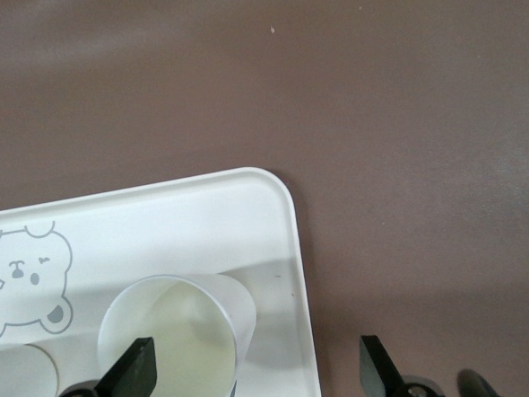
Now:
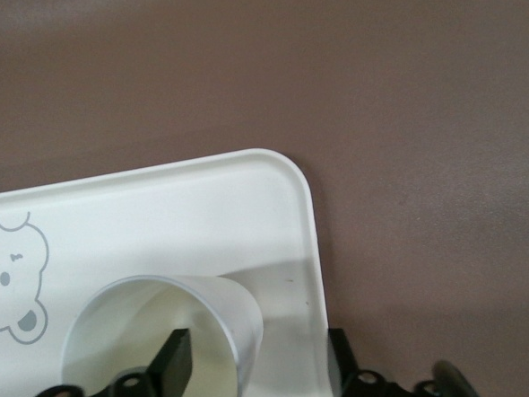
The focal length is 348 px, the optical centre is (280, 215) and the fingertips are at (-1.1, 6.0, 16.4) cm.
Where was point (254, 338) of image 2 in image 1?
[248, 324]
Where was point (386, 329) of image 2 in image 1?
[359, 314]
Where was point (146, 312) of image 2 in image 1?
[161, 304]
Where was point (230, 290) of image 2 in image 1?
[229, 285]
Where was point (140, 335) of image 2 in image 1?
[155, 323]
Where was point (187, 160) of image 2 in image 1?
[189, 177]
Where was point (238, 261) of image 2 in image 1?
[234, 261]
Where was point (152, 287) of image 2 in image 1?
[166, 284]
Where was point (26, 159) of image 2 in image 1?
[49, 175]
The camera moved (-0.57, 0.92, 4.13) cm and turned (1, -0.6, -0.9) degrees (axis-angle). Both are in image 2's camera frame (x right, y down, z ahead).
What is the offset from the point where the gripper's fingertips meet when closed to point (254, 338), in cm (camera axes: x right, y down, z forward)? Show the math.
Same point in image 1: (248, 324)
Lens distortion: small
Corrected for the turn = (248, 324) rotated by (-1, 0.6, 0.9) degrees = (250, 330)
Shift in y = 330 - 338 = -8 px, too small to triangulate
Estimated depth ≈ 17.9 cm
Right of the camera = (x - centre x) * depth / focal length = (254 - 280) * 17.9 / 348 = -1.3 cm
Down from the camera = (y - centre y) * depth / focal length = (338 - 215) * 17.9 / 348 = 6.3 cm
From the fingertips = (right, down, depth) - fingertips = (-1.3, 6.3, 17.9) - (-1.1, 6.0, 16.4) = (-0.2, 0.3, 1.5) cm
Is that point where the fingertips would close? maybe
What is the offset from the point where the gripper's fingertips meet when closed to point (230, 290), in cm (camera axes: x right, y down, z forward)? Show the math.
Same point in image 1: (229, 285)
Lens distortion: small
Corrected for the turn = (229, 285) rotated by (-1, 0.6, 0.9) degrees = (231, 290)
Shift in x = 231 - 230 = 1 px, too small to triangulate
Estimated depth ≈ 18.3 cm
Right of the camera = (x - centre x) * depth / focal length = (230 - 280) * 18.3 / 348 = -2.6 cm
Down from the camera = (y - centre y) * depth / focal length = (290 - 215) * 18.3 / 348 = 3.9 cm
From the fingertips = (right, down, depth) - fingertips = (-2.6, 3.9, 18.3) - (-1.1, 6.0, 16.4) = (-1.5, -2.1, 1.9) cm
Is that point where the fingertips would close? no
